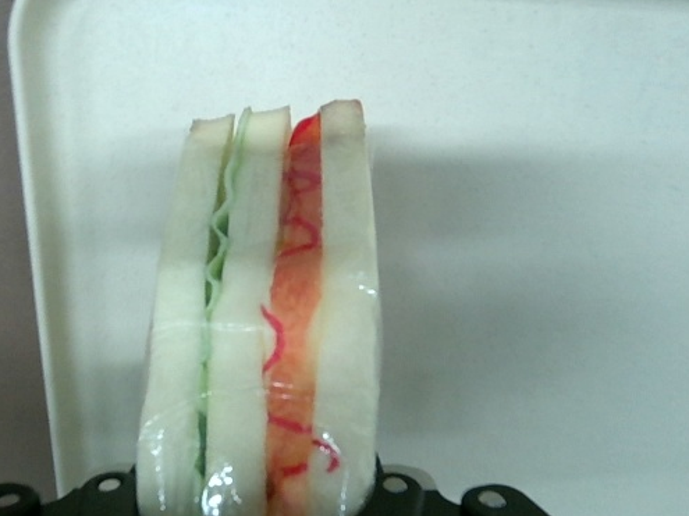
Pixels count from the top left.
**What's the 3D distance the spot at pixel [576, 491] to the sandwich near [266, 367]?**
Going straight from the spot at pixel [576, 491] to the sandwich near [266, 367] covers 0.199 m.

**Depth of the spot at pixel [112, 11] minus depth of the sandwich near [266, 367]?**
The distance from the camera to the spot at pixel [112, 11] minus the distance to the sandwich near [266, 367] comes out to 0.065 m.

**When you look at this photo, can you tell me which of the two, the spot at pixel [549, 504] or the spot at pixel [124, 202], is positioned farther away from the camera that took it?**
When the spot at pixel [549, 504] and the spot at pixel [124, 202] are compared by camera distance, the farther is the spot at pixel [549, 504].

**Find the real distance, not the image one, between the spot at pixel [358, 200] and the spot at pixel [444, 309].**
The distance of the spot at pixel [358, 200] from the spot at pixel [444, 309] is about 0.100 m.

**For this image, determine the depth of the spot at pixel [235, 89].**
The distance from the camera to the spot at pixel [235, 89] comes out to 0.178 m.

